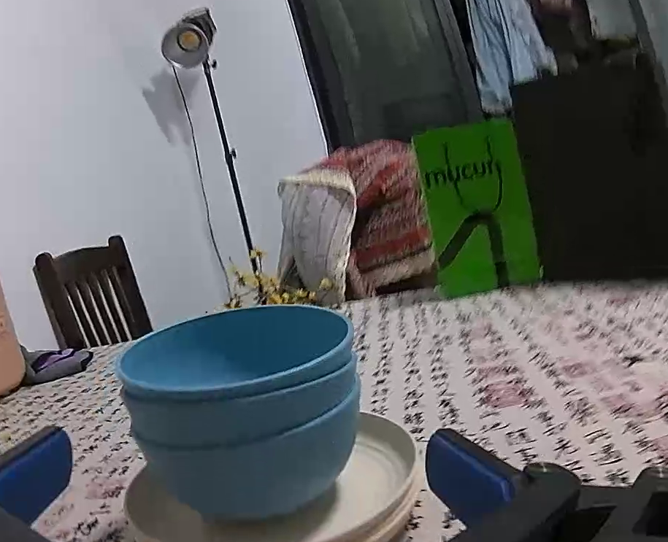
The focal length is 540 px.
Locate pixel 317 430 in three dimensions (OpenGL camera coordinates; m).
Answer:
(-0.007, -0.085, -0.281)

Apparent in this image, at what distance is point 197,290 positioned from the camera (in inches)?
83.12

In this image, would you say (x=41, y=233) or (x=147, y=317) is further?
(x=147, y=317)

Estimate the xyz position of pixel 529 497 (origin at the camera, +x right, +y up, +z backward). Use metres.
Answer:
(0.033, -0.036, -0.080)

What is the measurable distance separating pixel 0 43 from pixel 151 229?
0.866 metres

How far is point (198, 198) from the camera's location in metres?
2.304

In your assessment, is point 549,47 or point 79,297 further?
point 549,47

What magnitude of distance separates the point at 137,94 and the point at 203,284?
2.688 feet

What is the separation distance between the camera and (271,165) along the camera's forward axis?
2227 mm

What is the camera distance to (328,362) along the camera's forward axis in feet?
0.942

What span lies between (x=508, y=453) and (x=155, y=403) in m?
0.257

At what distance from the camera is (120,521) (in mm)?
369

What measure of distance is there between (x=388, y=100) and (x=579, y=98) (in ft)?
5.412

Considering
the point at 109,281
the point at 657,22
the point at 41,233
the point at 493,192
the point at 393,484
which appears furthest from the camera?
the point at 657,22

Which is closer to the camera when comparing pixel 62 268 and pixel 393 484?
pixel 393 484

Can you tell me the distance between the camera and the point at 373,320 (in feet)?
2.788

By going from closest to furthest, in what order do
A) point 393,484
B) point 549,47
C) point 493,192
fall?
point 393,484
point 493,192
point 549,47

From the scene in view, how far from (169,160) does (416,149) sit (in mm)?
1495

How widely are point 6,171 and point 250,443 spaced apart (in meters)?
1.192

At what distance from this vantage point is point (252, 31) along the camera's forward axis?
7.194ft

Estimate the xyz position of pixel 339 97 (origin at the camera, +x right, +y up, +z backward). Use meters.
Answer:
(0.040, 0.759, -2.302)

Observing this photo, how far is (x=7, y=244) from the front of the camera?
1.095 metres

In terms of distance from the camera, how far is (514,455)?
370 millimetres
